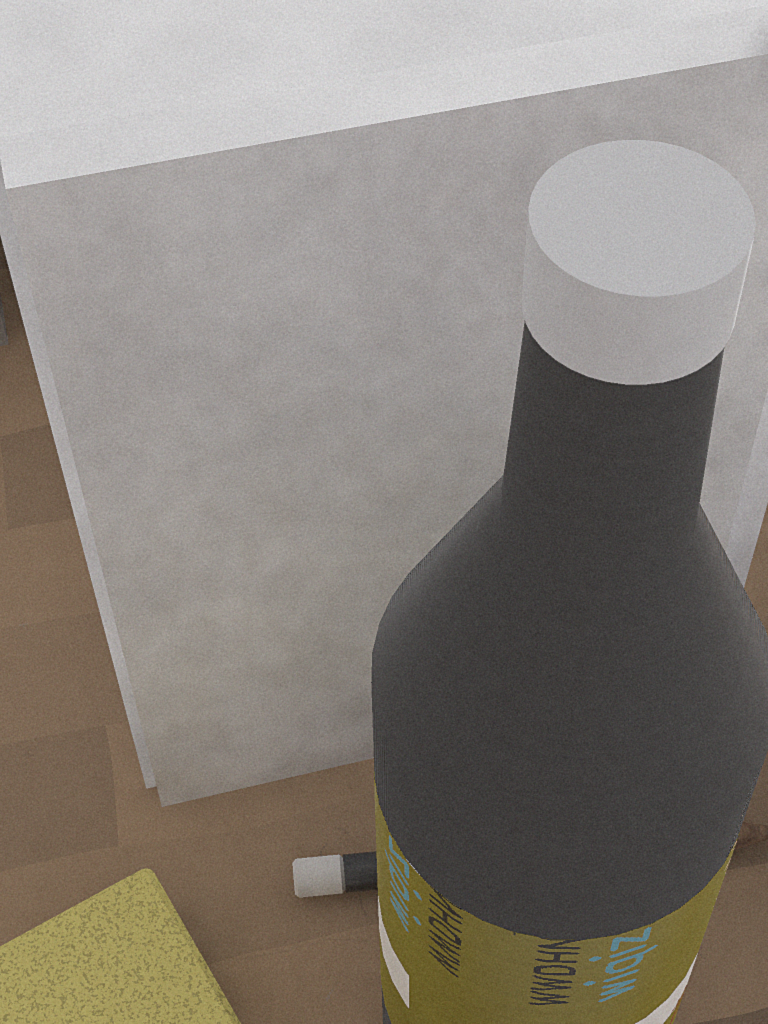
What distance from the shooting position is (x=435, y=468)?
0.41 metres

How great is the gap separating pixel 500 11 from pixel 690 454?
5.22 inches

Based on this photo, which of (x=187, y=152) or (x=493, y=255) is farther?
(x=493, y=255)

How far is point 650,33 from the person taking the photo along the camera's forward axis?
335mm

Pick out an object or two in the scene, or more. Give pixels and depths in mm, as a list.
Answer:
- bottle (579, 635): 271 mm

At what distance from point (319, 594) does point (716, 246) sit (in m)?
0.23

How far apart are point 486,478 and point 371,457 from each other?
3.4cm

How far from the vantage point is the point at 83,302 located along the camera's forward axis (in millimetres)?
337

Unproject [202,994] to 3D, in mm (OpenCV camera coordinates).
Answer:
(-48, 127, 444)

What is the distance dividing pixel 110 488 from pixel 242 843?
15.6cm

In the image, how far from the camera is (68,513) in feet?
1.88

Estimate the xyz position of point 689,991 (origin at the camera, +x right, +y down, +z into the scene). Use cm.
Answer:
(8.5, 13.3, 47.1)

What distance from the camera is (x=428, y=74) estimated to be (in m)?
0.33

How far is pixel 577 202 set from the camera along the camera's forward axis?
0.742 feet

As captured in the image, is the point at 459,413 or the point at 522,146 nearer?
the point at 522,146

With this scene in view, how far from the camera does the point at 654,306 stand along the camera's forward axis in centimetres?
21.7

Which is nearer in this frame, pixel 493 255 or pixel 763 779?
pixel 493 255

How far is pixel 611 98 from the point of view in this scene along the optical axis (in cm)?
33.0
